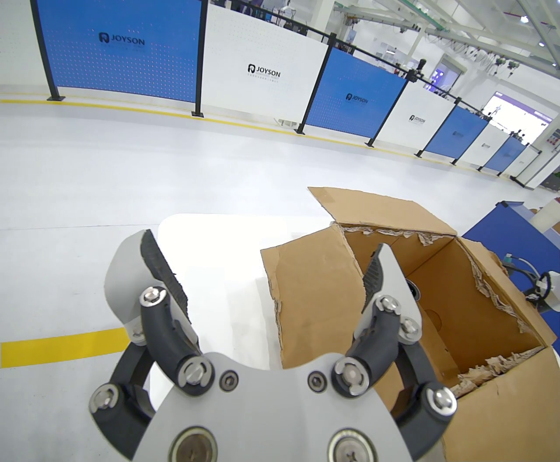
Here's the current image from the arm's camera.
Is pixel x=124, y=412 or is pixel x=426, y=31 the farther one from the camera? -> pixel x=426, y=31
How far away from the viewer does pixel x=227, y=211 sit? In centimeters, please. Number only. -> 148.8
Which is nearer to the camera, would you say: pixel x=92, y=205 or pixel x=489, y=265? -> pixel x=489, y=265
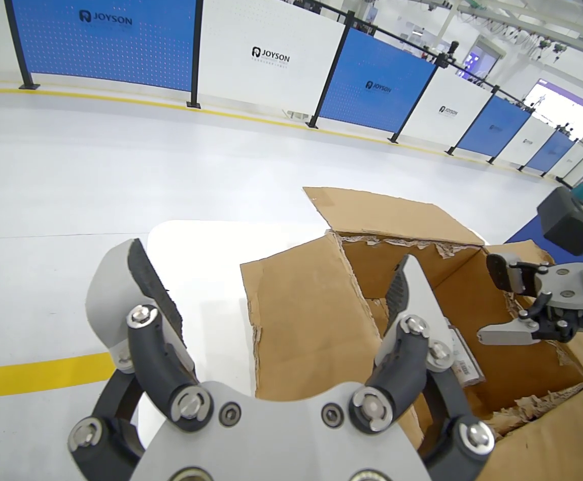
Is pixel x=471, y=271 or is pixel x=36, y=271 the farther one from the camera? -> pixel x=36, y=271
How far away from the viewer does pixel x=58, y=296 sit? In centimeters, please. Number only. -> 86.1
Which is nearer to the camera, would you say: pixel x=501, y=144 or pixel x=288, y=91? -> pixel x=288, y=91
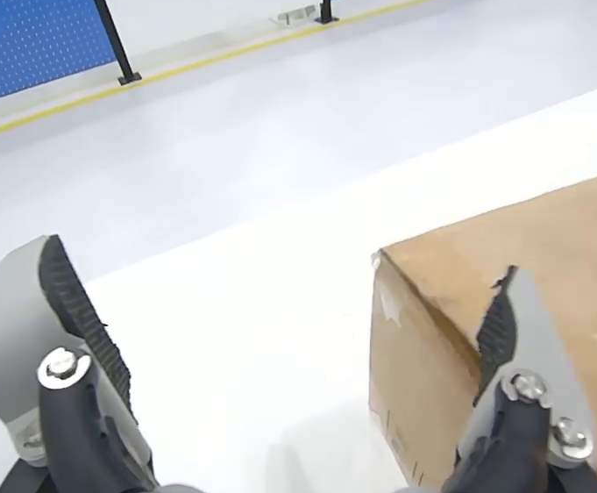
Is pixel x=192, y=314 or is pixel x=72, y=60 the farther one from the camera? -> pixel x=72, y=60
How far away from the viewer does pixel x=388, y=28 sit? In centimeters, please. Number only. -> 281.2
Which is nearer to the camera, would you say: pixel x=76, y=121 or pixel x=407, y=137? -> pixel x=407, y=137
